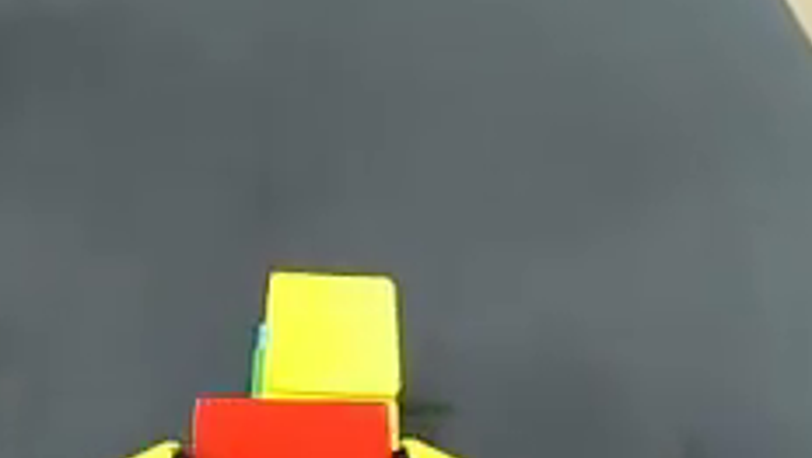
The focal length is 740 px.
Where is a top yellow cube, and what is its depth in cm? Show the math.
Location: (330, 323)
Edge pixels: (268, 334), (397, 338)
Span in pixels = √((397 - 268)² + (338 - 334)²) = 129 px
Actual span ≈ 2.9 cm
Depth = focal length · actual span / span in pixels = 740 · 2.9 / 129 = 16.6 cm
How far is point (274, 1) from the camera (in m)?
0.373
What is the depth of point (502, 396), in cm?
25.1
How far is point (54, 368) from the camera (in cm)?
24.5
